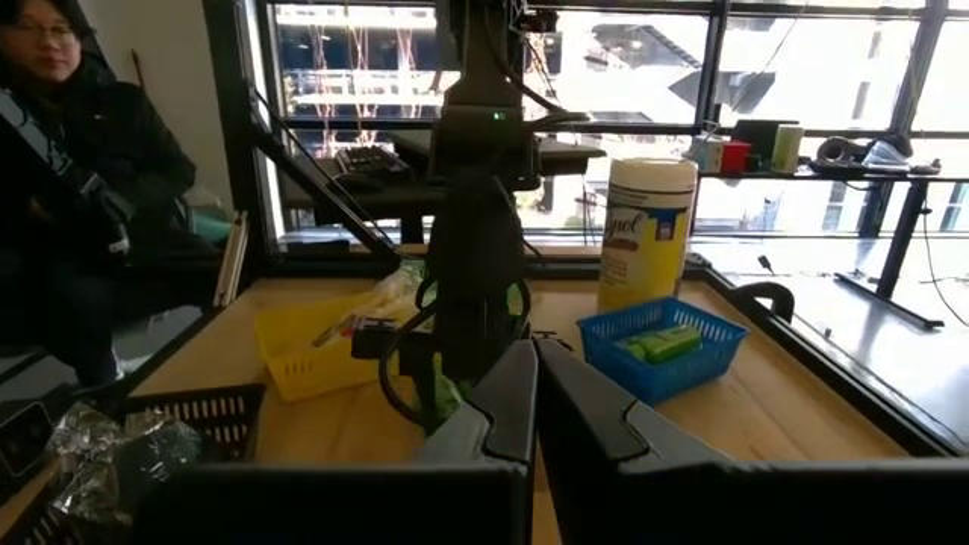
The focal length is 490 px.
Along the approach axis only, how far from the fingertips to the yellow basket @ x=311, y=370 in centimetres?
30.7 cm
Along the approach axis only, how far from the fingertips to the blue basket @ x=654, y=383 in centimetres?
29.5 cm
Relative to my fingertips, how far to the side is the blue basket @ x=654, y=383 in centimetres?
13.9 cm right
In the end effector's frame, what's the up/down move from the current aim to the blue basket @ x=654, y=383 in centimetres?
20.2 cm down
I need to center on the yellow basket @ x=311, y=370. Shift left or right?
Left
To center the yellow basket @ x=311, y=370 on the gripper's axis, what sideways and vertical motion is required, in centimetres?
18.5 cm left, 19.5 cm down
